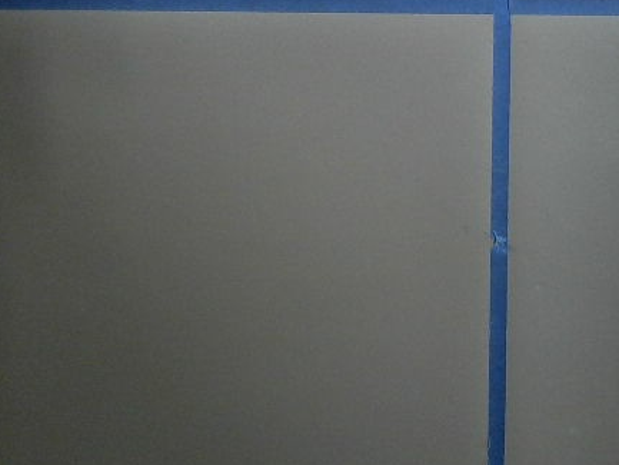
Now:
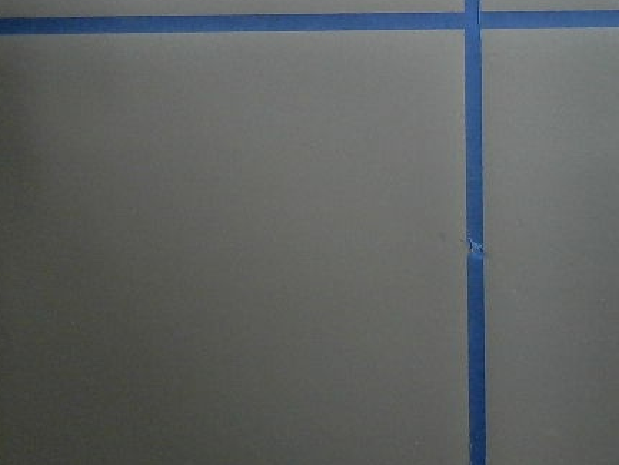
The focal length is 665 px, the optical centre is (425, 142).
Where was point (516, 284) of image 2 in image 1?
[540, 279]
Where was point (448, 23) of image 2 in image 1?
[476, 8]
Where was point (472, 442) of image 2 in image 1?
[491, 440]
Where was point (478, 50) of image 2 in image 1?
[507, 37]
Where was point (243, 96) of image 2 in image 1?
[262, 79]
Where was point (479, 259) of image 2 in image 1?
[503, 253]
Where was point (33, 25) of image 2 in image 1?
[43, 0]
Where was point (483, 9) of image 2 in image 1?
out of view
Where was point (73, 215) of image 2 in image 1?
[83, 199]
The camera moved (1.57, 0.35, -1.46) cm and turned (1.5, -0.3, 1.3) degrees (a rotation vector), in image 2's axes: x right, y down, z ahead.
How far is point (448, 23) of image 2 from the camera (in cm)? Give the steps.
Same point in image 1: (476, 8)
Lens distortion: small
With the camera's turn undone = (476, 8) rotated by (-1.5, 0.3, -1.3) degrees = (476, 25)
Parallax in x = 476 − 448 = 28 px
Pixels from centre = 476 − 425 = 51 px
Depth = (focal length × move right − pixels from centre × move ahead) / parallax = (665 × 1.57 − 51 × (-1.46)) / 28 = (1044.05 − (-74.46)) / 28 = 1118.51 / 28 = 39.9 cm
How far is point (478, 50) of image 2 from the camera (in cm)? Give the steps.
Same point in image 1: (507, 37)
Lens distortion: small
With the camera's turn undone = (507, 37) rotated by (-1.5, 0.3, -1.3) degrees = (508, 53)
Parallax in x = 508 − 478 = 30 px
Pixels from centre = 508 − 425 = 83 px
Depth = (focal length × move right − pixels from centre × move ahead) / parallax = (665 × 1.57 − 83 × (-1.46)) / 30 = (1044.05 − (-121.18)) / 30 = 1165.23 / 30 = 38.8 cm
